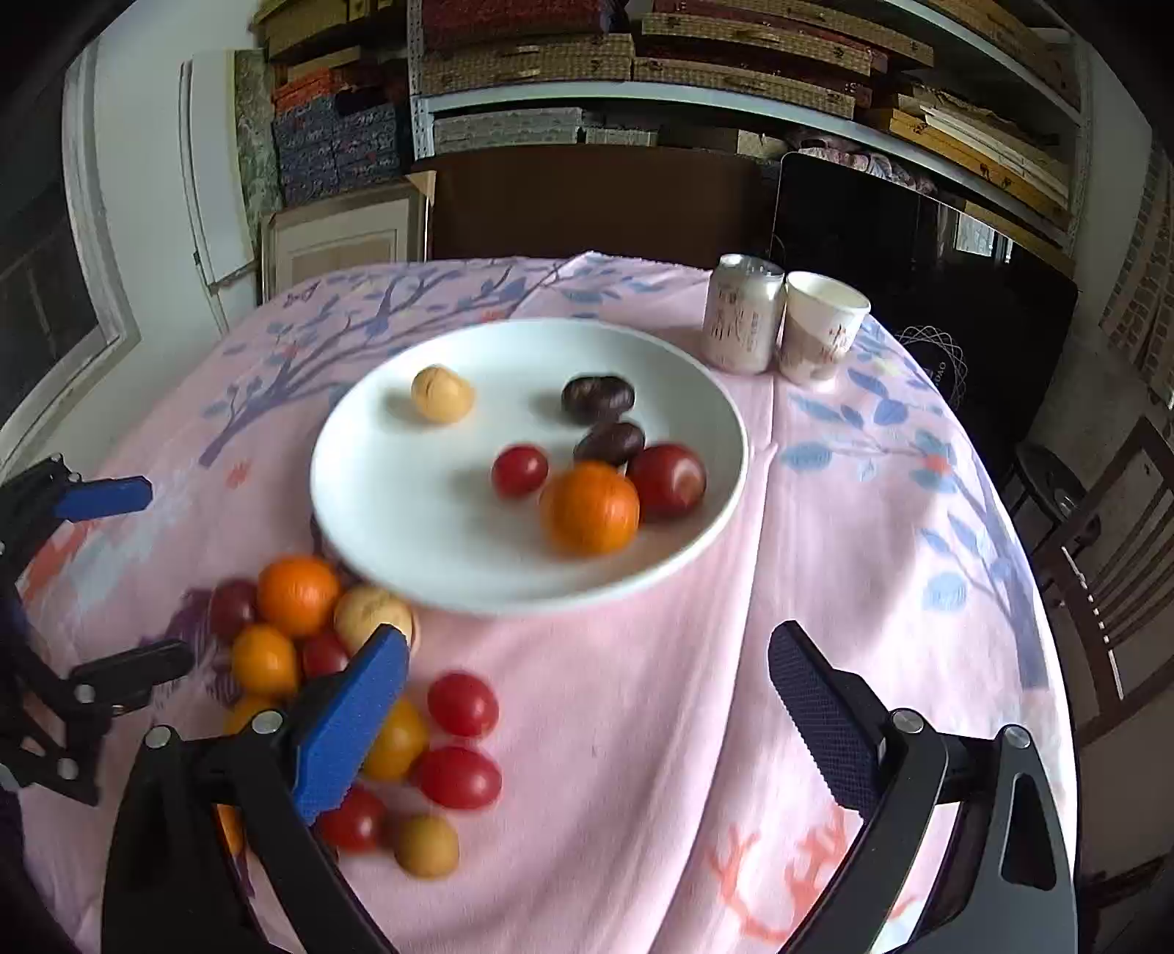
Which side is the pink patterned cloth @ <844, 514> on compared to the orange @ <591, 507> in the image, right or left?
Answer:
right
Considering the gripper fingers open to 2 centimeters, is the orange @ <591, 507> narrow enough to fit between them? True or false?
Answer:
false
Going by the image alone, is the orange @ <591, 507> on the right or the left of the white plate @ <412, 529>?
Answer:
right
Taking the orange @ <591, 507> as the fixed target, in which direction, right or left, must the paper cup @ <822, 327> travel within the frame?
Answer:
left
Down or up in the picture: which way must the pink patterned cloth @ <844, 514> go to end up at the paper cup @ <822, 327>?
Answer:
up
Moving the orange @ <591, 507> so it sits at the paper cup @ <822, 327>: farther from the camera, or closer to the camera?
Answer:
farther
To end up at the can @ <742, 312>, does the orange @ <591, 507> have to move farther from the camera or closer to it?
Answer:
farther
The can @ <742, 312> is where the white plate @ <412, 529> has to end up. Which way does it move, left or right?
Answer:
right
